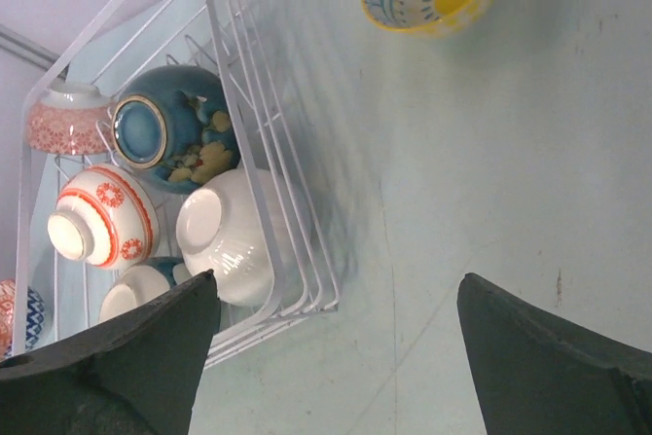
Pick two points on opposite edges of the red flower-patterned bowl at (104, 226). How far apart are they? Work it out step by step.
Actual size ≈ 9.7 cm
Edge pixels: (54, 244), (148, 197)
Size in the image = √((148 - 54)² + (244 - 197)²) = 105 px
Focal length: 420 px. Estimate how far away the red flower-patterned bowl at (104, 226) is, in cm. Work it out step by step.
Depth = focal length × actual size / size in the image = 420 × 9.7 / 105 = 38.8 cm
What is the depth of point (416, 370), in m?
0.30
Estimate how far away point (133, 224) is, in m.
0.40
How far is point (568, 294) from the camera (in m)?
0.26
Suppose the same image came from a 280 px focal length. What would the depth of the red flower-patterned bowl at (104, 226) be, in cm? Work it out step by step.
Depth = focal length × actual size / size in the image = 280 × 9.7 / 105 = 25.9 cm
